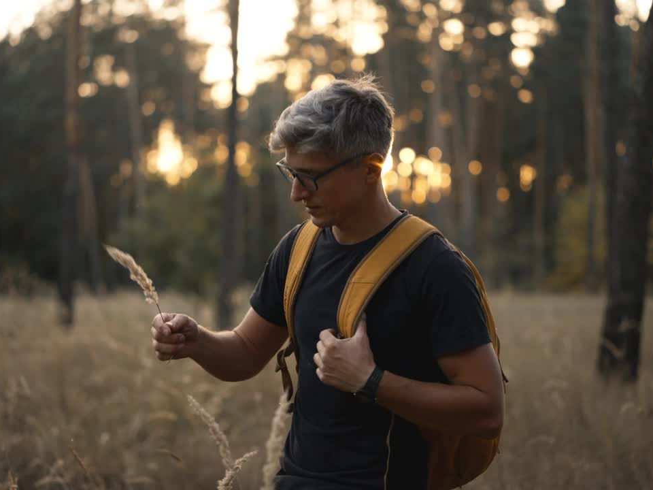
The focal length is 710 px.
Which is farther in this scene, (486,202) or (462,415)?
(486,202)

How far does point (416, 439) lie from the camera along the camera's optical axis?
224 cm

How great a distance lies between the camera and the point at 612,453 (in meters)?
4.63

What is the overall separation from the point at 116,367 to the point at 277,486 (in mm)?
5842

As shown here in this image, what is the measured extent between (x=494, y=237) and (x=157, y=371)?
32226mm

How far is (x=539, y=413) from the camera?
5698mm

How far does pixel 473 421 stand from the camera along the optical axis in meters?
2.00

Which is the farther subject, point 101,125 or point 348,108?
point 101,125

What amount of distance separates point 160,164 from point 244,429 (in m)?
37.0

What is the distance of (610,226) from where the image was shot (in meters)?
8.82

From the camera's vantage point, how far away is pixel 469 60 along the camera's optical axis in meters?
32.1

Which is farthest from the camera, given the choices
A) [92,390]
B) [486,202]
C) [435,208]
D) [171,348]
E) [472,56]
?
[486,202]

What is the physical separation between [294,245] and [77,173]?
12.3 metres

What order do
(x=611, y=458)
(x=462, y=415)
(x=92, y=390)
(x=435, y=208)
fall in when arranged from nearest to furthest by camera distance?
1. (x=462, y=415)
2. (x=611, y=458)
3. (x=92, y=390)
4. (x=435, y=208)

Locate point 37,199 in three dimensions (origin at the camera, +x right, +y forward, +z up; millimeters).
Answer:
(-14804, 35971, 2354)

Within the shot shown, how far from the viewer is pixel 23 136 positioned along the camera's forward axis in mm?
34159

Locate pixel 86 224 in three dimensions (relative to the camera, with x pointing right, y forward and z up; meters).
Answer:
(-11.73, 34.28, 1.01)

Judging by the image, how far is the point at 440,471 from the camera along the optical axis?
226 cm

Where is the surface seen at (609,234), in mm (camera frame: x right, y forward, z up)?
(3496, 8819, 130)

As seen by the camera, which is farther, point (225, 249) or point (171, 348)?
point (225, 249)

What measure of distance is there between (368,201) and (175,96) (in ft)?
130

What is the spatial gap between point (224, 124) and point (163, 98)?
5.85 metres

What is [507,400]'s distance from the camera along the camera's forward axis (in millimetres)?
6416
